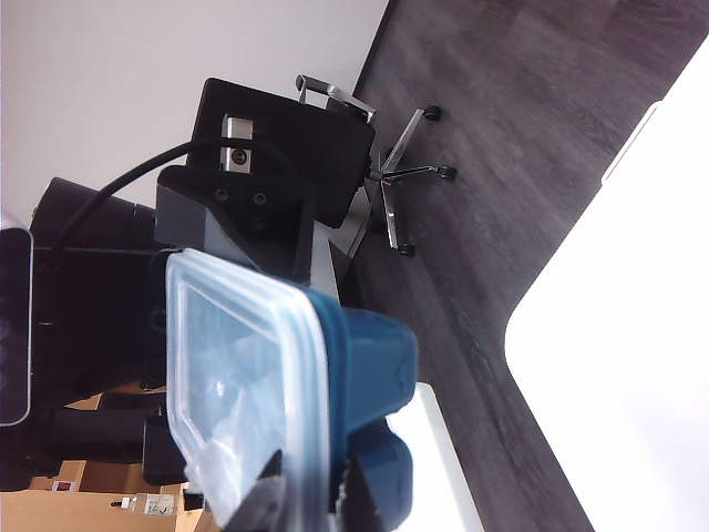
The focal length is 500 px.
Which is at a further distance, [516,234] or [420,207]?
[420,207]

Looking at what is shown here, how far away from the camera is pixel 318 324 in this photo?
10.4 centimetres

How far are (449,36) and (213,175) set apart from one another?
2.444 metres

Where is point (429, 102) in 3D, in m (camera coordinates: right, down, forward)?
(0.325, -0.770, 2.400)

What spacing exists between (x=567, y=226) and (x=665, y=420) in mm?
1131

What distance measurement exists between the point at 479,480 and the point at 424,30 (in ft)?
7.161

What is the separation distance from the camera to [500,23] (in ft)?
6.511

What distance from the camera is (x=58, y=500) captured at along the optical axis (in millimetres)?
2177

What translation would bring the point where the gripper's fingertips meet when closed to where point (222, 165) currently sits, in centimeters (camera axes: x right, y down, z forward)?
(-5.1, -8.0, 12.3)

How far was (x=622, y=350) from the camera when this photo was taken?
40.1 cm

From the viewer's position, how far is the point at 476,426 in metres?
1.579

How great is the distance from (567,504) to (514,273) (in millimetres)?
657

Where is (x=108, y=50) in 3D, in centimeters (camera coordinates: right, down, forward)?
(-139.7, -118.2, 279.6)

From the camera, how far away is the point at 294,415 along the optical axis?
0.097m

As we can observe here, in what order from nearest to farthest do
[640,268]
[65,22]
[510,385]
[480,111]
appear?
1. [640,268]
2. [510,385]
3. [480,111]
4. [65,22]

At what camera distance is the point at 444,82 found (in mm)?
2301

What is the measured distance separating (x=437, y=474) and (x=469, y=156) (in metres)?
1.665

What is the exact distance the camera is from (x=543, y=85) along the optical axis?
1.648 m

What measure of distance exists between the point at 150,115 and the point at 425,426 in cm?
304.3

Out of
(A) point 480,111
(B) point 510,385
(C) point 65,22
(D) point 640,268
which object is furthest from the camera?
(C) point 65,22

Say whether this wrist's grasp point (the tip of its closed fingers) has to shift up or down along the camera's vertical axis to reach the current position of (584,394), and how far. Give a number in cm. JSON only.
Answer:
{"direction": "down", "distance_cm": 7.2}

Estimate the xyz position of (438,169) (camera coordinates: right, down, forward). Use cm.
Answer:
(32.3, -39.9, 210.7)

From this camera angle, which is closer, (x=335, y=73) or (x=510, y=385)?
(x=510, y=385)

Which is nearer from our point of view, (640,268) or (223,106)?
(640,268)

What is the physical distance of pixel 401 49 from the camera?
9.470ft

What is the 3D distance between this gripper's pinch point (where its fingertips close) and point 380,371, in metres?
0.029

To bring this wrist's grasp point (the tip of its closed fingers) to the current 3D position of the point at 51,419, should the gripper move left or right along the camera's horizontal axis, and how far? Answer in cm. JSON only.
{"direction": "left", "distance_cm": 27.0}
